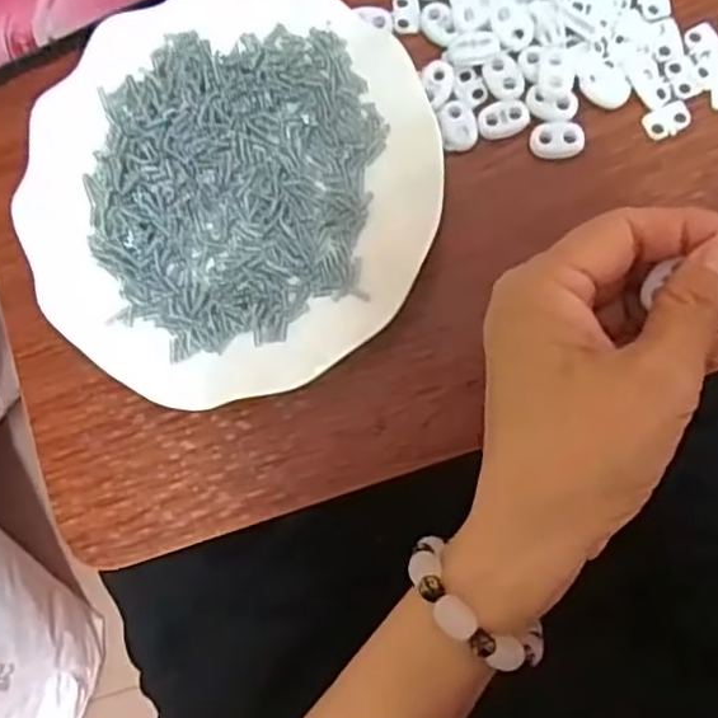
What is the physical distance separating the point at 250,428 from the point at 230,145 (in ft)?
0.422

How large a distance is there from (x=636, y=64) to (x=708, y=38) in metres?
0.032

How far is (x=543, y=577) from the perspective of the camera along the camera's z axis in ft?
0.725

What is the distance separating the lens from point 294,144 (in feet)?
1.137

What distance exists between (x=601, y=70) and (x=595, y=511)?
21.2 centimetres

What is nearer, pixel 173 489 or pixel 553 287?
pixel 553 287

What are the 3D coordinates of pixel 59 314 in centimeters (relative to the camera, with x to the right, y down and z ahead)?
(-13.2, -1.9, 33.4)

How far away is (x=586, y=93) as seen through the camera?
34.0 centimetres

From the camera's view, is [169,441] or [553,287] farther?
[169,441]

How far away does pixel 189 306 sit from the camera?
0.338 meters

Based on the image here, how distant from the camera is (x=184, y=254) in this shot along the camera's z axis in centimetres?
34.7

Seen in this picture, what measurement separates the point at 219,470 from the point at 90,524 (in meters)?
0.063

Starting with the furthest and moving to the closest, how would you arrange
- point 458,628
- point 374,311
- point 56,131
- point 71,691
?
point 71,691 > point 56,131 > point 374,311 > point 458,628

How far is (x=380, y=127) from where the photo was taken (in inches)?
13.34

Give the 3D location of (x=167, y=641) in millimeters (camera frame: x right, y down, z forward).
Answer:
(-117, 172, 453)

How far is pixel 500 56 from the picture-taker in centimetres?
34.5

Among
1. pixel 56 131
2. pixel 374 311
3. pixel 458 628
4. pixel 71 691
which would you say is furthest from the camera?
pixel 71 691

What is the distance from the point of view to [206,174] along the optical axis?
34.8cm

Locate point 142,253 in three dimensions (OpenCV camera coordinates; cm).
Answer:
(-9.7, -4.7, 34.4)

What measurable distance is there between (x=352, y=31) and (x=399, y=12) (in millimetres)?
31

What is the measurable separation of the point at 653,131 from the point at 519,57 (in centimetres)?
6.7

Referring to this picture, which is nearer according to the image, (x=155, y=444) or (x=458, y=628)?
(x=458, y=628)

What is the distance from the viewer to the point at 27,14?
0.376 meters
